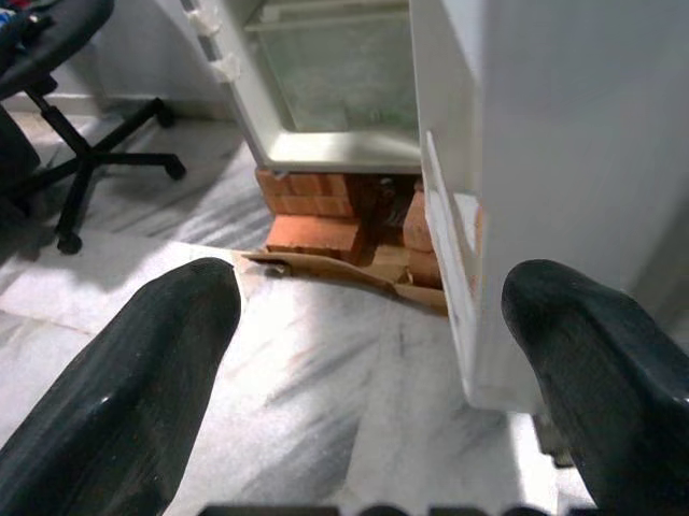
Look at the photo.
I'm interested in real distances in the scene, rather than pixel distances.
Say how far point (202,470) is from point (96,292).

569 mm

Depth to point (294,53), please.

757 mm

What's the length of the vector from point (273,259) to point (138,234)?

464 mm

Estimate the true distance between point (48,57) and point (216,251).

543 mm

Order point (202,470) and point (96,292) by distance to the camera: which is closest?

point (202,470)

